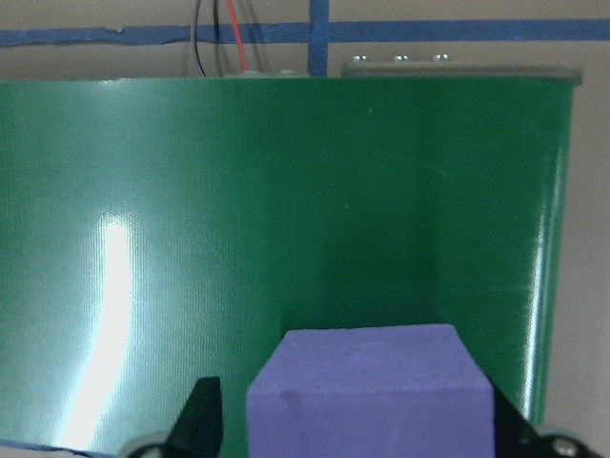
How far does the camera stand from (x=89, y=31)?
0.238 m

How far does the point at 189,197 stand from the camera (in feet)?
0.555

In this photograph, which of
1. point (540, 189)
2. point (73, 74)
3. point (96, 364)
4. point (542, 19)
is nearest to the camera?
point (540, 189)

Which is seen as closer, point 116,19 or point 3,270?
point 3,270

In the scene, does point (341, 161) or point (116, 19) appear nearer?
point (341, 161)

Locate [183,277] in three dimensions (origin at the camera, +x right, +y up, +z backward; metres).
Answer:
(-0.049, -0.019, -0.173)

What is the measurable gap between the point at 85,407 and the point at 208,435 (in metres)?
0.084

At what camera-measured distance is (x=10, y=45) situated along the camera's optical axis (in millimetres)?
242

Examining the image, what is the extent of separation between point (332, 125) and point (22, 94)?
0.400 ft

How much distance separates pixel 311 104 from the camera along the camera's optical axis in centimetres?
15.9

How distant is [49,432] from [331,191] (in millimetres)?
155

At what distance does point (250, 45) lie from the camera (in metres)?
0.230

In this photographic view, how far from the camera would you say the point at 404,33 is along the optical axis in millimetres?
220

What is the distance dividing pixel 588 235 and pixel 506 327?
0.312 ft

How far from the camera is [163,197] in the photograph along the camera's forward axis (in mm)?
171

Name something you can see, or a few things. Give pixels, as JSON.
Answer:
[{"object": "block", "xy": [372, 391]}]

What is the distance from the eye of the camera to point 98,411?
0.596 feet

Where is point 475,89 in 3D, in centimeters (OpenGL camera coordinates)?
(5.8, 4.8, -15.3)
